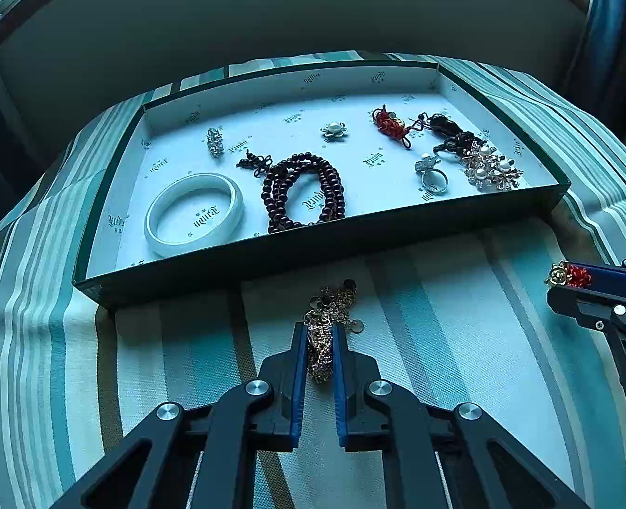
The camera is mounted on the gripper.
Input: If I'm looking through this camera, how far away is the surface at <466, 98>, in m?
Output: roughly 0.235m
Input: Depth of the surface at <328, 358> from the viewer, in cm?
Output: roughly 11.4cm
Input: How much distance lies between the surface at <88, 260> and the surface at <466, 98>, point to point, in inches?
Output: roughly 13.8in
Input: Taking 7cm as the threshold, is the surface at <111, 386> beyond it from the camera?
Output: yes
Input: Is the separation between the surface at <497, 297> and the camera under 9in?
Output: yes
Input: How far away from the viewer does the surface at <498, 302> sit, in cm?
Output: roughly 13.7cm
